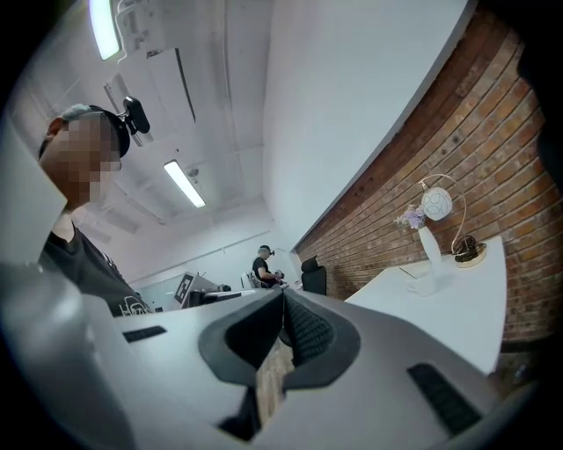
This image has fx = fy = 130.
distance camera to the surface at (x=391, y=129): 45.0 cm
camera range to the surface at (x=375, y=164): 72.5 cm
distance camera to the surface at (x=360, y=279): 123.0 cm
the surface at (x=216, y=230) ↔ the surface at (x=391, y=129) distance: 370.8 cm
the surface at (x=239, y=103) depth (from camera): 141.0 cm
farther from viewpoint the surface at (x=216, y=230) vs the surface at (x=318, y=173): the surface at (x=216, y=230)
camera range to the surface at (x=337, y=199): 110.3 cm
